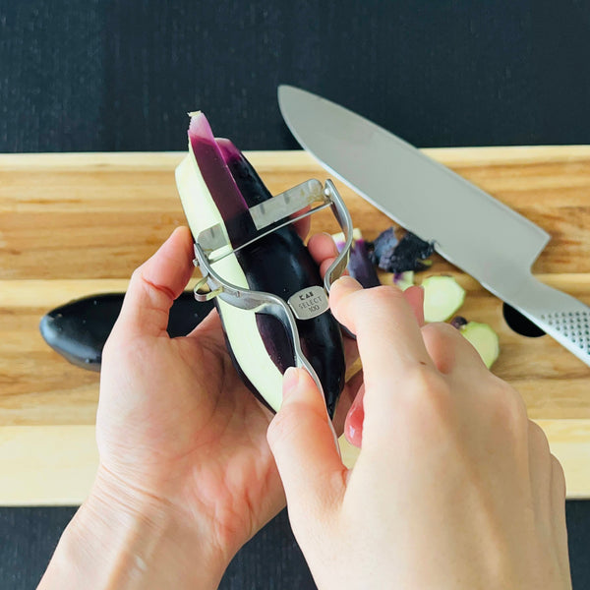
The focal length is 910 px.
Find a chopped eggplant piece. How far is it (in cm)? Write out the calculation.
Location: (400, 252)
Opposite edges: (372, 250), (431, 254)
Size in pixels = √((431 - 372)² + (254 - 250)²) = 59 px
Physical size ≈ 3.5 cm
Depth = focal length · physical size / size in pixels = 910 · 3.5 / 59 = 54.0 cm
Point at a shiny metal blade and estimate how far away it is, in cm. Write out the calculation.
Location: (416, 190)
Opposite edges: (278, 97), (528, 266)
Size in pixels = √((528 - 278)² + (266 - 97)²) = 302 px
Physical size ≈ 18.0 cm
Depth = focal length · physical size / size in pixels = 910 · 18.0 / 302 = 54.2 cm
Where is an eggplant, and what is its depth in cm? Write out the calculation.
Location: (256, 268)
Opposite edges: (194, 115), (329, 413)
Size in pixels = √((329 - 194)² + (413 - 115)²) = 327 px
Physical size ≈ 15.9 cm
Depth = focal length · physical size / size in pixels = 910 · 15.9 / 327 = 44.2 cm
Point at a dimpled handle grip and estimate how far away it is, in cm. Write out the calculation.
Location: (571, 327)
Opposite edges: (548, 312), (589, 343)
Size in pixels = √((589 - 548)² + (343 - 312)²) = 51 px
Physical size ≈ 3.0 cm
Depth = focal length · physical size / size in pixels = 910 · 3.0 / 51 = 53.5 cm
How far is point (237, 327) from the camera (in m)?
0.444
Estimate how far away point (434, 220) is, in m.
0.538
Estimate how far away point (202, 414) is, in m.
0.479
